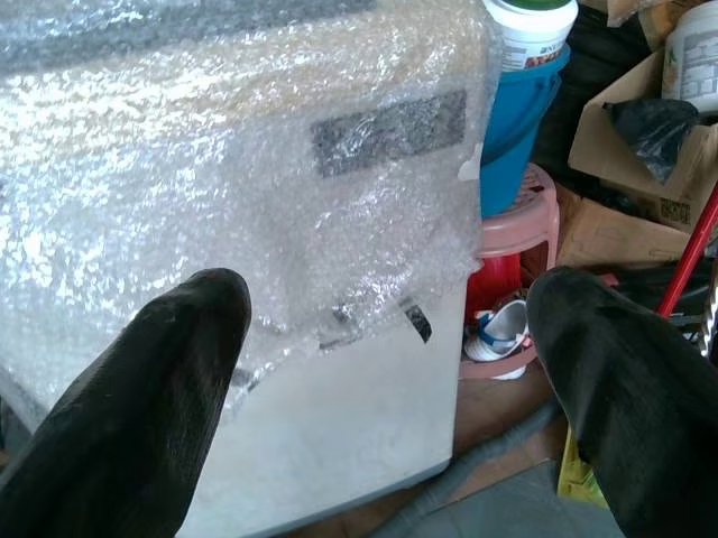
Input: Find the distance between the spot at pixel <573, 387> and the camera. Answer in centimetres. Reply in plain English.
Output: In camera coordinates, the spot at pixel <573, 387> has a depth of 8.5 centimetres.
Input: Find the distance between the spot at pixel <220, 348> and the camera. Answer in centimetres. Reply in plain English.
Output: In camera coordinates, the spot at pixel <220, 348> has a depth of 8.5 centimetres.
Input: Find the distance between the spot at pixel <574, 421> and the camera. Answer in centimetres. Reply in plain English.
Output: In camera coordinates, the spot at pixel <574, 421> has a depth of 8.6 centimetres.
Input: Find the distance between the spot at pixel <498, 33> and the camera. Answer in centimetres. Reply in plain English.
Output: In camera coordinates, the spot at pixel <498, 33> has a depth of 36.3 centimetres.
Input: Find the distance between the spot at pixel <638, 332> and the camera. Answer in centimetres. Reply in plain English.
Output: In camera coordinates, the spot at pixel <638, 332> has a depth of 7.1 centimetres.
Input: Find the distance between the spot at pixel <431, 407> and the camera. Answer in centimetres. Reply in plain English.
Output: In camera coordinates, the spot at pixel <431, 407> has a depth of 68.9 centimetres.
